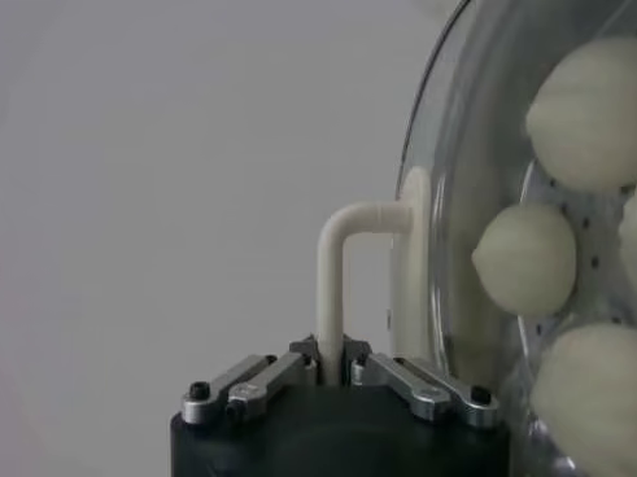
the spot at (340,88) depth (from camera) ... 0.550 m
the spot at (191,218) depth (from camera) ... 0.531 m
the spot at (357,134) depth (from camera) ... 0.552 m
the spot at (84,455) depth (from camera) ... 0.513 m
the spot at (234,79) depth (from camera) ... 0.539 m
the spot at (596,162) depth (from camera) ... 0.213 m
